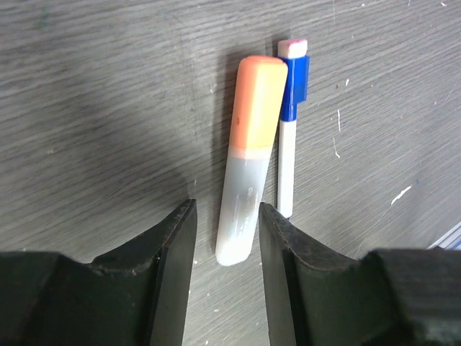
(1) If the goal is to move the gripper away from the blue-ended pen at (292, 50), is the correct sideways direction left or right?
Solution: left
(2) Judging by the camera view, is the orange-ended pen at (261, 75) within 10 cm of the gripper's fingertips, straight-line? Answer yes or no.
Solution: yes
